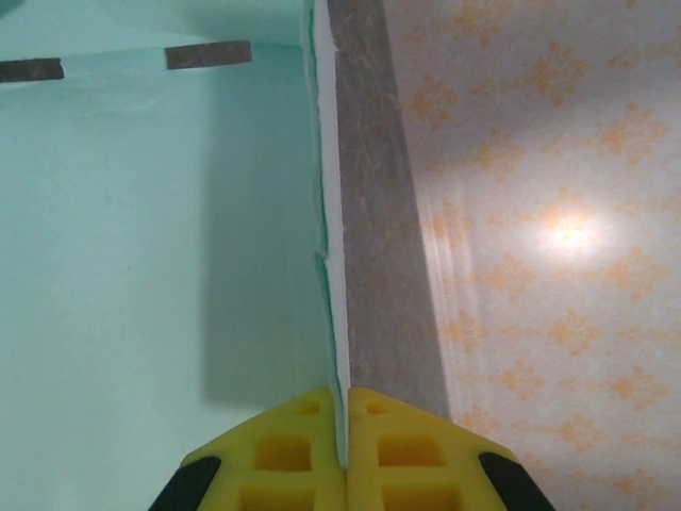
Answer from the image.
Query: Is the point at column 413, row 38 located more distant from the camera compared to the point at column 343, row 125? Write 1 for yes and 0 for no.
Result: 1
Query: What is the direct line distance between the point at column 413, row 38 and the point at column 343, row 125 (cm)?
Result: 18.2
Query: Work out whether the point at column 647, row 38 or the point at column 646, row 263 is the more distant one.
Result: point at column 646, row 263
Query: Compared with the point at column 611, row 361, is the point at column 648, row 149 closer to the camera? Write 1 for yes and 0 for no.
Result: 1
